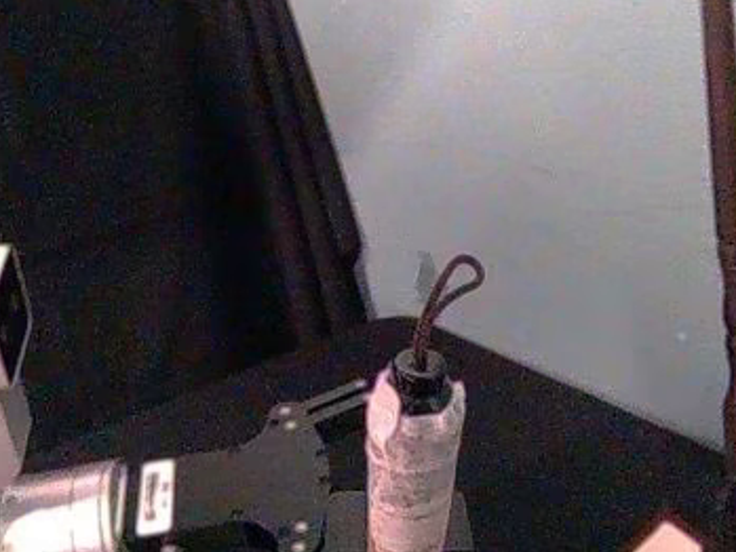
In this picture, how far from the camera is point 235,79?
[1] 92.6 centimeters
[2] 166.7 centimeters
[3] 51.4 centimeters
1
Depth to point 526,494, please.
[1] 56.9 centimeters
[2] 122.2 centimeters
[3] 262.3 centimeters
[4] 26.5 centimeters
1
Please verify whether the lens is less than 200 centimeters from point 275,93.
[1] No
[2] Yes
2
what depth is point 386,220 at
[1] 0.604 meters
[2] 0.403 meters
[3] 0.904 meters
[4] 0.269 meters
3
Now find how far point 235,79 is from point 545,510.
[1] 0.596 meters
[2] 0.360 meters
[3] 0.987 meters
1
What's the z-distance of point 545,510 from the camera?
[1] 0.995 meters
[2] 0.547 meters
2
